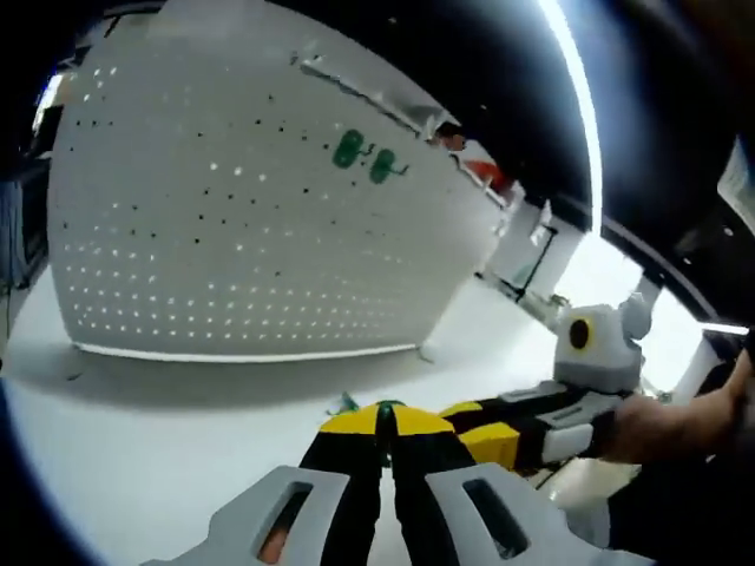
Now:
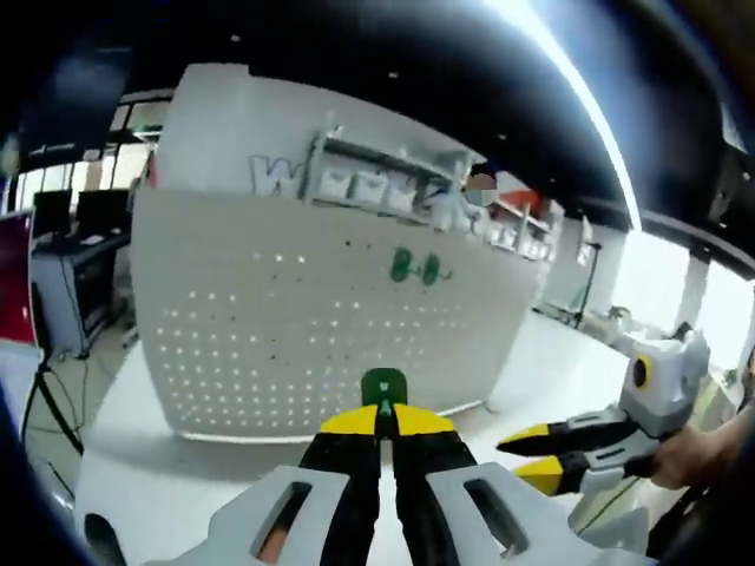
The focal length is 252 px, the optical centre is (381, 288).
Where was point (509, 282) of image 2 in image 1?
[467, 215]
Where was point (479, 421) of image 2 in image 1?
[411, 366]
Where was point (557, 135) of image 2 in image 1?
[541, 122]
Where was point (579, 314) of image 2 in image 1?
[522, 290]
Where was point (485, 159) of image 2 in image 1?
[459, 123]
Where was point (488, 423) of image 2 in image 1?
[422, 372]
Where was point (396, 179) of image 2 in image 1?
hidden
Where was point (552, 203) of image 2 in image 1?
[515, 183]
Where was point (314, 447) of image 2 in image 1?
on the gripper
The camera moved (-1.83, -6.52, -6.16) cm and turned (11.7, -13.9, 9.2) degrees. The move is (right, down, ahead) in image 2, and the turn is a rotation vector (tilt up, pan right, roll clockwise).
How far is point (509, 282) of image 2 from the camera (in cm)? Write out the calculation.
In image 1: (467, 215)
Lens distortion: too large to triangulate
Depth by eye ≈ 45.1 cm
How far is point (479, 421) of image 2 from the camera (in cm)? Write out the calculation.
In image 1: (411, 366)
Lens distortion: too large to triangulate
Depth by eye ≈ 49.1 cm
